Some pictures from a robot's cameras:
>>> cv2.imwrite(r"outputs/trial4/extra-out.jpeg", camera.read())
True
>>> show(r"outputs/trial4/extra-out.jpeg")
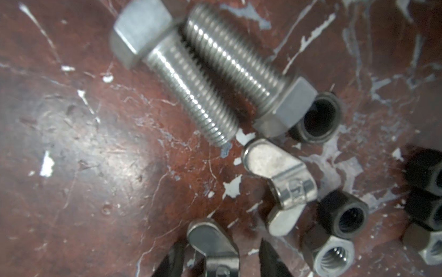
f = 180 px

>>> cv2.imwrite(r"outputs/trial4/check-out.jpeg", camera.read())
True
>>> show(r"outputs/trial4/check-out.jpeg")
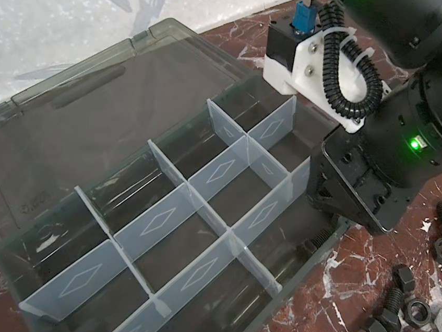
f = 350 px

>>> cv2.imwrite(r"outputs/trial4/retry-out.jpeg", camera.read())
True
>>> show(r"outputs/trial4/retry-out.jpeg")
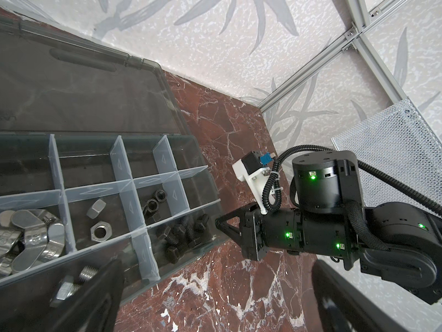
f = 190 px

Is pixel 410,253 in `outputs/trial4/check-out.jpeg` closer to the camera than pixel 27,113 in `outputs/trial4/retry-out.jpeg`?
no
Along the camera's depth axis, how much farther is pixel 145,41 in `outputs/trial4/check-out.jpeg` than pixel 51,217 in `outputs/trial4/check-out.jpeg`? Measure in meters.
0.179 m
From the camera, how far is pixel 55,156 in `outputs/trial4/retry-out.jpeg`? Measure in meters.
0.221 m
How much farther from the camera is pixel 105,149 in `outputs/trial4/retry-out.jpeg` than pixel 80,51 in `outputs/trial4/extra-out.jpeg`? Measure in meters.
0.220 m
